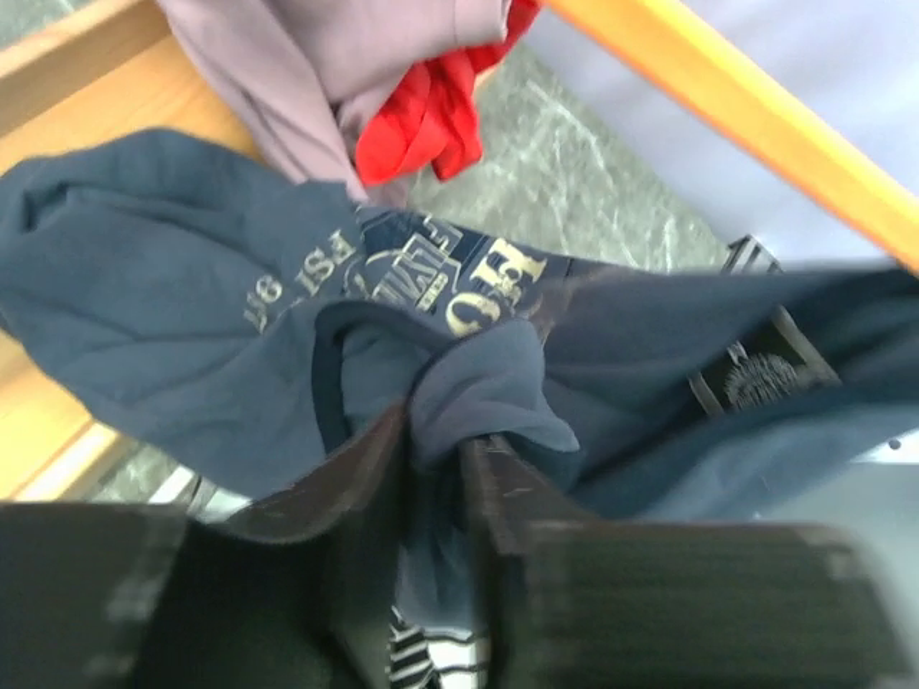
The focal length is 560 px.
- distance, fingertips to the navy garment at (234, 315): 0.236 metres
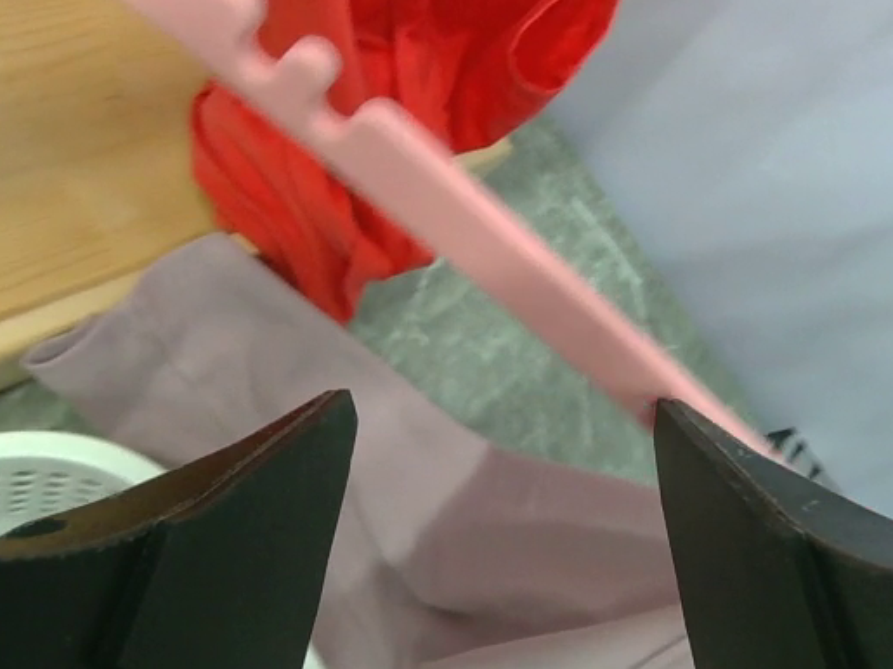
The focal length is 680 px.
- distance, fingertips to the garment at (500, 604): 0.292 metres
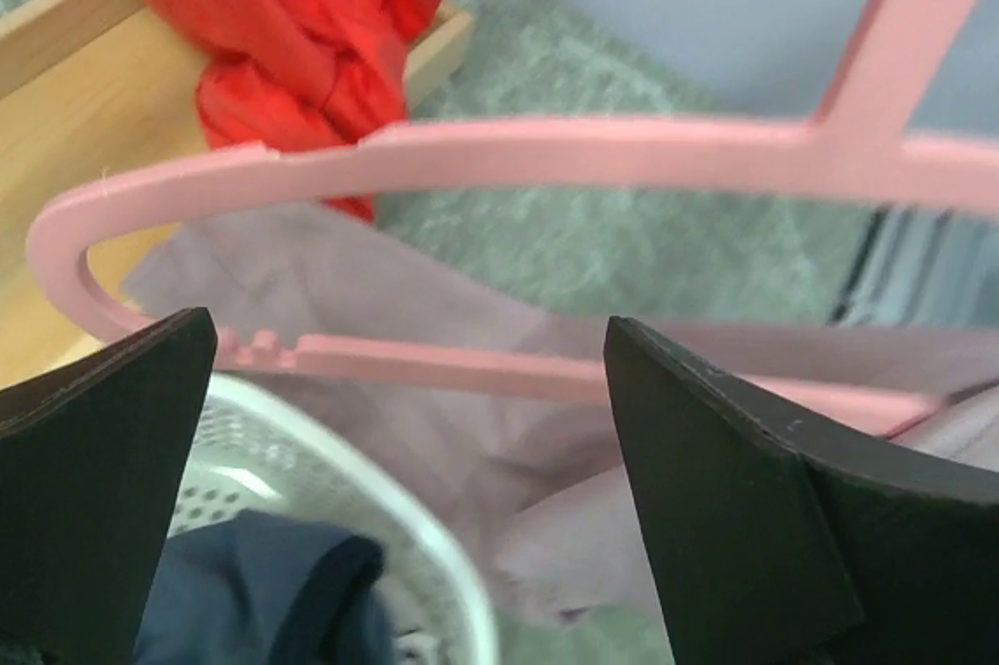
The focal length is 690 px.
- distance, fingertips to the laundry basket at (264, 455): 0.267 metres
